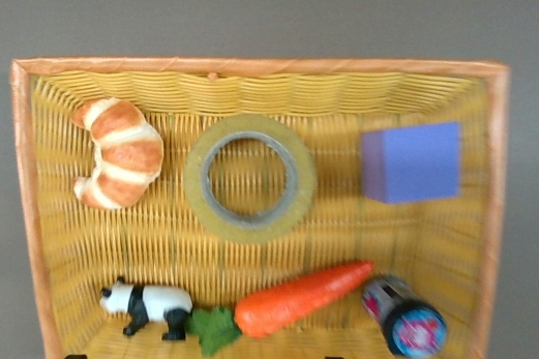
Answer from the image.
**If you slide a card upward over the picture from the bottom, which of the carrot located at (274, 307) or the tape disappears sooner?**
the carrot

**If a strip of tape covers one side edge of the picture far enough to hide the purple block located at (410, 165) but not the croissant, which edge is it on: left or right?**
right

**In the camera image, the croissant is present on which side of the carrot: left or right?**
left

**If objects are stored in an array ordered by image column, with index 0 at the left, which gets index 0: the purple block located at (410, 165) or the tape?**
the tape

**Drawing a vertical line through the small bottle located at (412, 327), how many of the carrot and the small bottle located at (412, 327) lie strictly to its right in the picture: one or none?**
none

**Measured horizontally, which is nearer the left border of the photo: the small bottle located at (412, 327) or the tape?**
the tape

